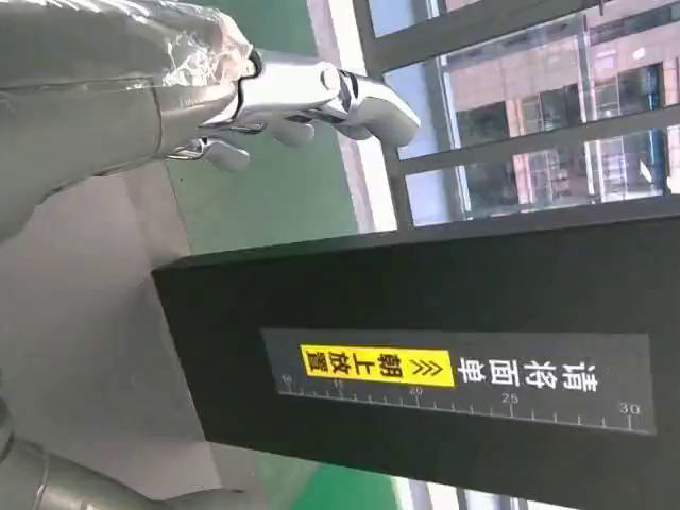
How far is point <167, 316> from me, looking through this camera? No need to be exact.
31 centimeters
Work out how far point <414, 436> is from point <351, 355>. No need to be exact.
5 centimeters
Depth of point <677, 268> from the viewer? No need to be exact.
17 centimeters
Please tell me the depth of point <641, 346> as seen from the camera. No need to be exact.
18 centimeters
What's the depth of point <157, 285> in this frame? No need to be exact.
31 centimeters
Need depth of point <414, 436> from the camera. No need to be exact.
24 centimeters
